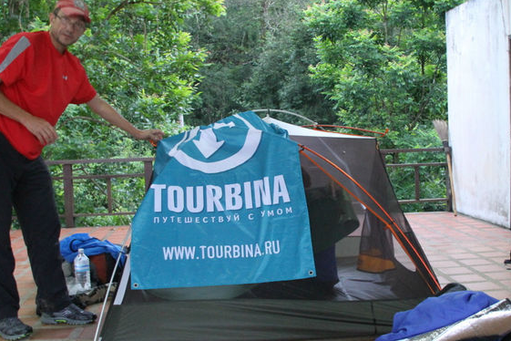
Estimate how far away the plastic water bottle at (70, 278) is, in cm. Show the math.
Endpoints: (65, 260), (72, 296)
True size ≈ 23.0 cm
Apparent size = √((72 − 65)² + (296 − 260)²) = 37 px
Focal length ≈ 630 px
Distance = focal length × true size ÷ apparent size = 630 × 23.0 ÷ 37 = 391.6 cm
